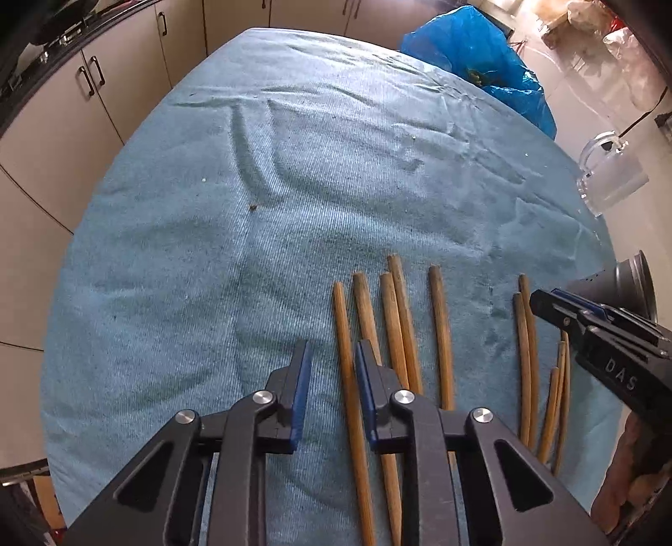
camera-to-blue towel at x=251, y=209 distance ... 14.5 cm.
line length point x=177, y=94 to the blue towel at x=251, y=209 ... 17.2 cm.
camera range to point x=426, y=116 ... 21.0 cm.
